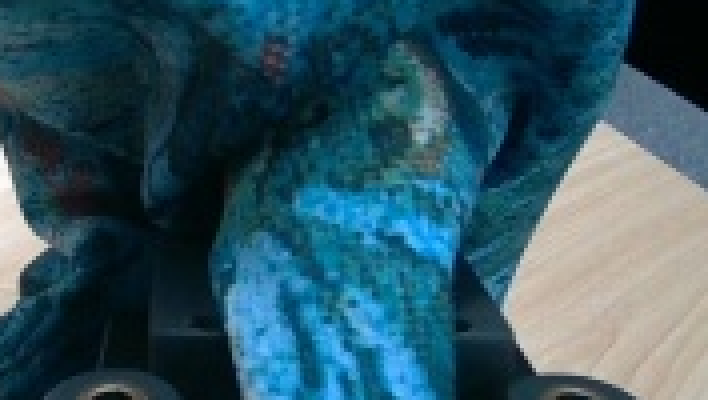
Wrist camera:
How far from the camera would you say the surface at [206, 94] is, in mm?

The depth is 81 mm.

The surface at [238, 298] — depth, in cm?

Approximately 7.7 cm.

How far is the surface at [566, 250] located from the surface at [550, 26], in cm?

The distance is about 34.6 cm.

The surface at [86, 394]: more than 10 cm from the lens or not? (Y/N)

N

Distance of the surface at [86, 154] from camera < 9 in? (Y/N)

Y

